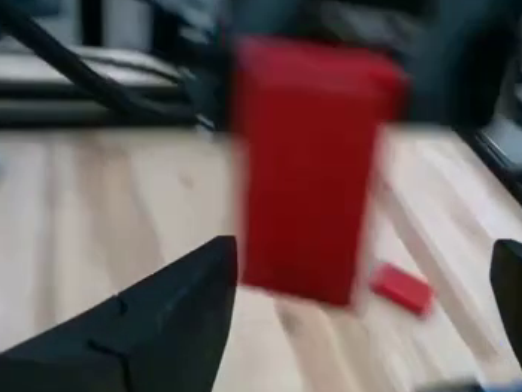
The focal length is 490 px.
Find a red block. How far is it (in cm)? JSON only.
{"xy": [318, 91], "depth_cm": 10.8}
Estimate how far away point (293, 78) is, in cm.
10.8
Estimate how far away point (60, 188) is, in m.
0.487
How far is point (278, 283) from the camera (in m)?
0.125
